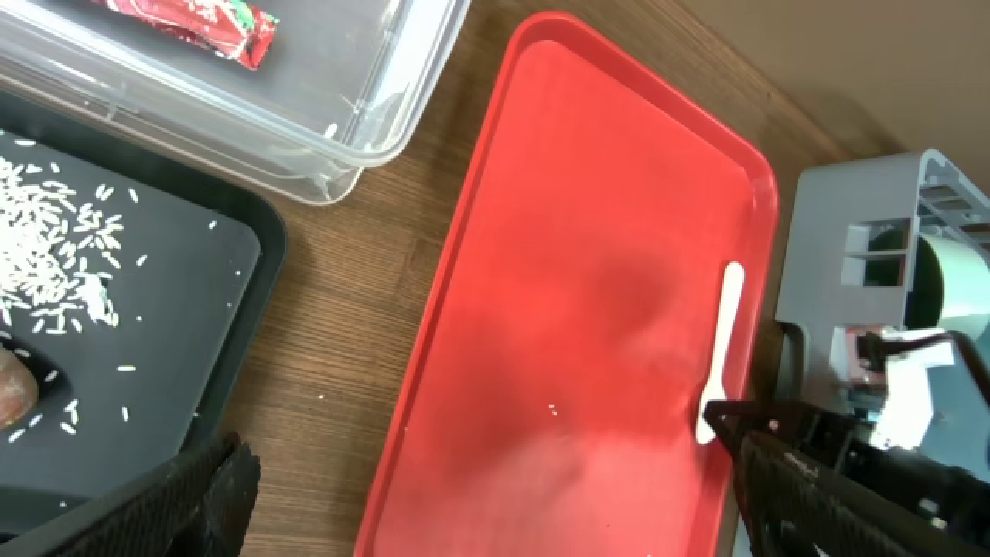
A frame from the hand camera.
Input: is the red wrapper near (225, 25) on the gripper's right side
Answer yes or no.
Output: no
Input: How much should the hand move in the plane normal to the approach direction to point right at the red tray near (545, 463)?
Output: To line the gripper up with the red tray near (545, 463) in its own frame, it should move 3.6 cm right and 19.7 cm down.
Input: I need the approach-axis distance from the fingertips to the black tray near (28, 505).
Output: In the gripper's forward direction, the gap from the tips to the black tray near (28, 505) measures 8.4 cm.
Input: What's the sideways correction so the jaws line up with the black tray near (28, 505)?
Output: Relative to the jaws, the side-to-side position of the black tray near (28, 505) is 20.8 cm left.
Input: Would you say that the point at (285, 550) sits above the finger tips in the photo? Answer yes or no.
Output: No.
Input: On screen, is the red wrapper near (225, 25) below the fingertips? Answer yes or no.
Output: No.
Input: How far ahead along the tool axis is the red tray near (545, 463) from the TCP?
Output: The axial distance from the jaws to the red tray near (545, 463) is 18.7 cm.
